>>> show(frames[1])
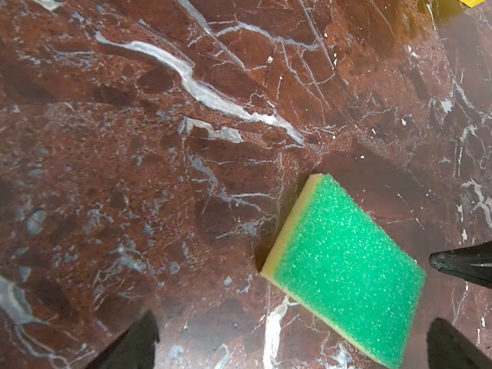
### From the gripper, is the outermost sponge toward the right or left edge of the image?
Right

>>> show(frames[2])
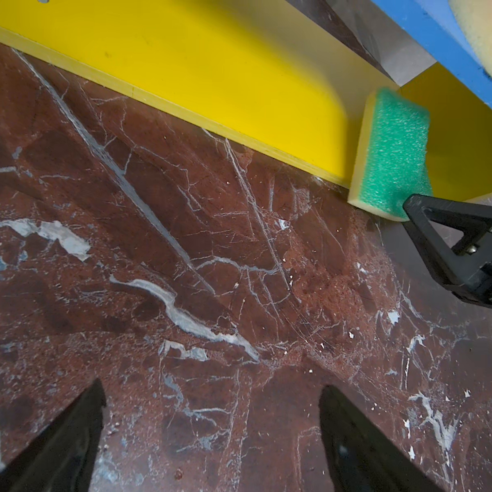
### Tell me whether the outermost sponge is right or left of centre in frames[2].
Right

